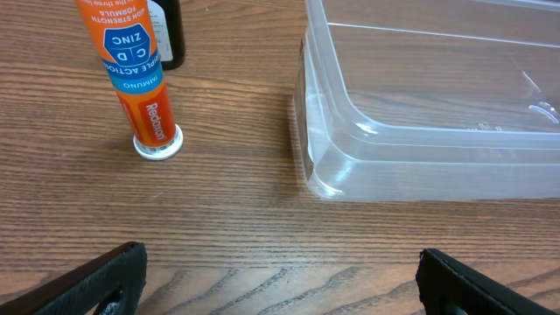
1. Suppose one were moved onto the camera's line of sight to the other, both keeping their distances. Which of the dark bottle at (166, 18) or the orange tube at (117, 21) would be blocked? Format: JSON
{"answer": "the dark bottle"}
2. If grasping right here misses the orange tube at (117, 21), should the retry be further to the right or left in the camera view? Format: JSON
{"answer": "left"}
3. In a depth map from this camera where larger values mean farther, would the dark bottle at (166, 18) have a larger value than the orange tube at (117, 21)? Format: JSON
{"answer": "yes"}
4. To get the orange tube at (117, 21) closer to the gripper, should someone slide it left or right in the camera image? Format: JSON
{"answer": "right"}
